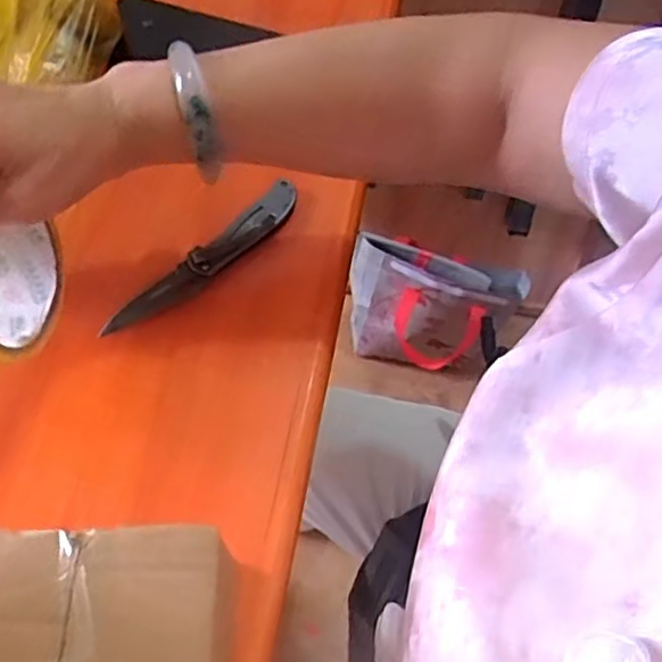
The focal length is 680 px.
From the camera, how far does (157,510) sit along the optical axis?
35.7cm

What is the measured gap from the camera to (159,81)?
338mm

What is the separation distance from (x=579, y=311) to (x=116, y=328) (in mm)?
262

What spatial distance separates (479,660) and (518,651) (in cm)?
1.4

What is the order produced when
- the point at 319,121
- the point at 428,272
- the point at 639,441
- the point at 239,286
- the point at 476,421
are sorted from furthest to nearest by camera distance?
1. the point at 428,272
2. the point at 239,286
3. the point at 319,121
4. the point at 476,421
5. the point at 639,441

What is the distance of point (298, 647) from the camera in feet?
3.110

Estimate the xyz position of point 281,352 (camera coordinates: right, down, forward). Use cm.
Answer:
(-3.0, 1.3, 40.9)

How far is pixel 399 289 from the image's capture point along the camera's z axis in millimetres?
1049

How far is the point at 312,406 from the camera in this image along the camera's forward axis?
397mm

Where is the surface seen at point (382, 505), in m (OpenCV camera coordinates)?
(0.043, 0.145, 0.567)

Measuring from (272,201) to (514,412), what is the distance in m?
0.230

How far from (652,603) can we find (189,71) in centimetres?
30.2

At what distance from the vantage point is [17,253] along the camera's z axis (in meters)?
0.378

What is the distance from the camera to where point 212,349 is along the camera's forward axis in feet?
1.327

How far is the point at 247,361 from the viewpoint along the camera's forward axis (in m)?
0.402

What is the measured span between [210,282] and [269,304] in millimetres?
38

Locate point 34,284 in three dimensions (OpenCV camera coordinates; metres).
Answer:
(-0.163, -0.025, 0.376)

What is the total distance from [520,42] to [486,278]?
72.9 cm

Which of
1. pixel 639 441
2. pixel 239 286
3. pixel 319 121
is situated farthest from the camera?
pixel 239 286

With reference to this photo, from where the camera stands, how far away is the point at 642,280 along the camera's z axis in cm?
26.7

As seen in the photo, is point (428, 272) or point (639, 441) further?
point (428, 272)

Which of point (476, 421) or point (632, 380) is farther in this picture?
point (476, 421)

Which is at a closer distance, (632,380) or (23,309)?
(632,380)
